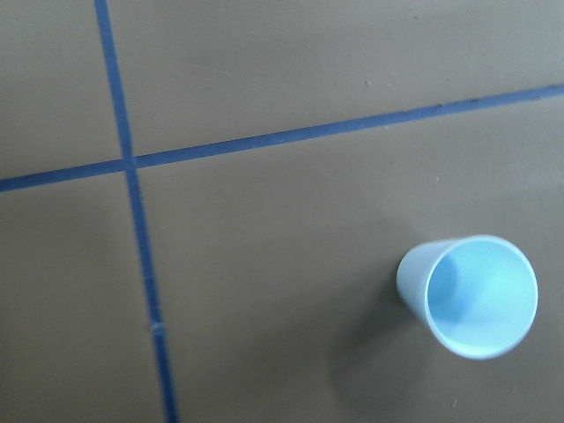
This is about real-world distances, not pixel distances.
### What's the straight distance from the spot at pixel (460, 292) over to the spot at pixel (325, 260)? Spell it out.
One hundred sixteen millimetres.

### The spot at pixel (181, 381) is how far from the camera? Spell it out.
Three hundred thirty-two millimetres.

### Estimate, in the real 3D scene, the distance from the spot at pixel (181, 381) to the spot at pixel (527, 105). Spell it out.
Three hundred seventy-seven millimetres.

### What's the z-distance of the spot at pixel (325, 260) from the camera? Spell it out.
Three hundred forty-four millimetres.

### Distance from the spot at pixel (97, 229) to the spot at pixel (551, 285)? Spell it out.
Three hundred eighty-nine millimetres.

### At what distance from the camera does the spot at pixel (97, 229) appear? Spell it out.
Three hundred thirty millimetres.

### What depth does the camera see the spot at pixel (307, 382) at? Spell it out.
Three hundred forty millimetres.

